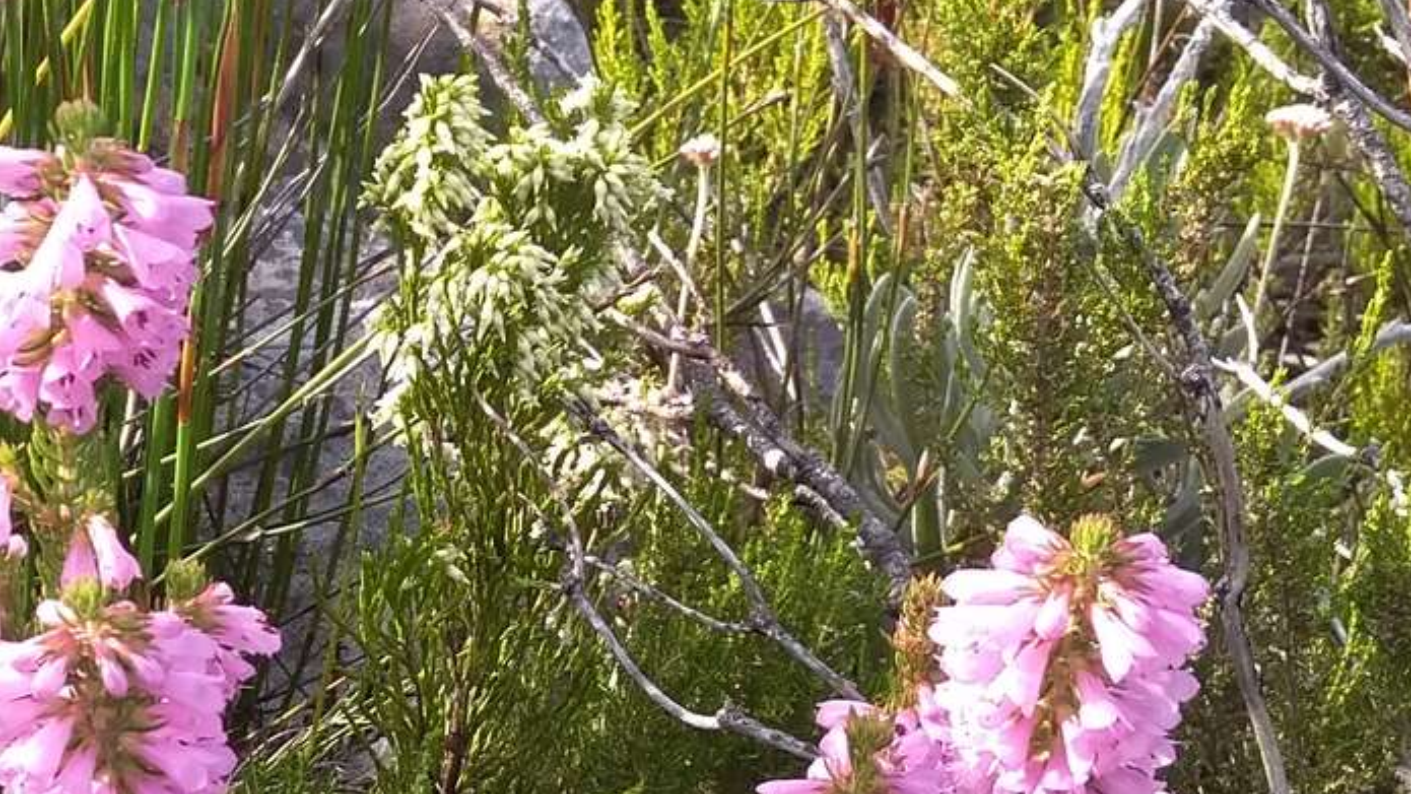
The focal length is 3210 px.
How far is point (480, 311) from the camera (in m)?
0.72
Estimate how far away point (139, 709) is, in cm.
52.2
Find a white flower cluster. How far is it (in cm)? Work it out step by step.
Position in the image: (514, 267)
Edge pixels: (518, 445), (522, 112)
Span in the image = sqrt((522 - 518)^2 + (445 - 112)^2) = 333 px
Real span: about 7.6 cm
Depth = focal length * real span / span in the image = 3210 * 7.6 / 333 = 73.3 cm
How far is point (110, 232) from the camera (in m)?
0.55
